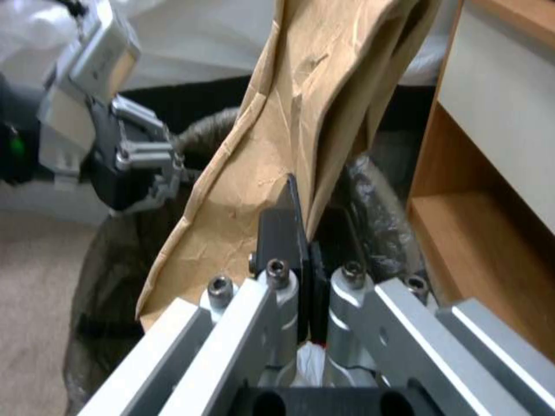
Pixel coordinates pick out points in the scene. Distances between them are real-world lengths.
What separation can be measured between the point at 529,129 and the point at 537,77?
4.9 cm

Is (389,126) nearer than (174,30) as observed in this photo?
No

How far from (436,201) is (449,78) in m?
0.226

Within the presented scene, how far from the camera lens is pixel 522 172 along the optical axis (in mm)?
388

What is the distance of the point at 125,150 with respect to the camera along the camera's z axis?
248 mm

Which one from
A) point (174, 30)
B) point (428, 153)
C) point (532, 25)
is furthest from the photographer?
point (428, 153)

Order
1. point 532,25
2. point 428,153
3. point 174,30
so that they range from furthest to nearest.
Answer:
point 428,153 → point 174,30 → point 532,25

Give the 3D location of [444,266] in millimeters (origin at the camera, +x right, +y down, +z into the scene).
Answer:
(336, 88, 564)

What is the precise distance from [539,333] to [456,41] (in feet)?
1.288

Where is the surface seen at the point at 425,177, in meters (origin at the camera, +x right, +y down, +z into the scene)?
(0.336, -0.053, 0.638)

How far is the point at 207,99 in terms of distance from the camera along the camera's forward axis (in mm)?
531

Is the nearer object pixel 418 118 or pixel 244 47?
pixel 244 47

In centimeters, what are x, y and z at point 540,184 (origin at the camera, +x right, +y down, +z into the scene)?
(34.3, -2.4, 36.5)

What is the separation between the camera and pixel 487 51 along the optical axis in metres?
0.424

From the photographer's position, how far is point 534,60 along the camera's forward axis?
0.355 metres

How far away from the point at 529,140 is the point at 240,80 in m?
0.445

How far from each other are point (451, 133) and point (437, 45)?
15.5 centimetres

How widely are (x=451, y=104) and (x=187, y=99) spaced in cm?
49.2

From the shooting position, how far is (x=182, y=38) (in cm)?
46.0

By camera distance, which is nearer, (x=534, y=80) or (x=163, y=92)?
(x=534, y=80)

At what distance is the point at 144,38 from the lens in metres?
0.455

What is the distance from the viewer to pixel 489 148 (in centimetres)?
44.0

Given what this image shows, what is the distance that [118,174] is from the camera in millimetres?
247
